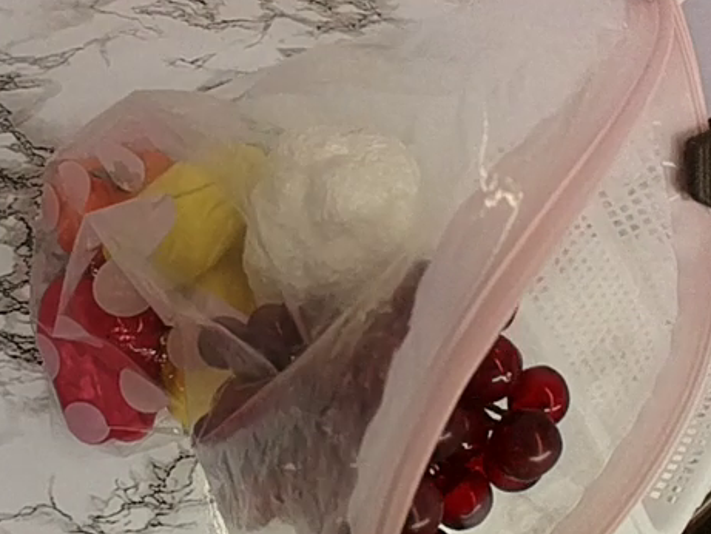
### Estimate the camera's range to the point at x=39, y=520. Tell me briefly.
Around 23.4 centimetres.

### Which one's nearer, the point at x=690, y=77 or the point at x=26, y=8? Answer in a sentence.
The point at x=690, y=77 is closer to the camera.

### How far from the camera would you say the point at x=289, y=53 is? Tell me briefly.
Estimated at 37.6 centimetres.

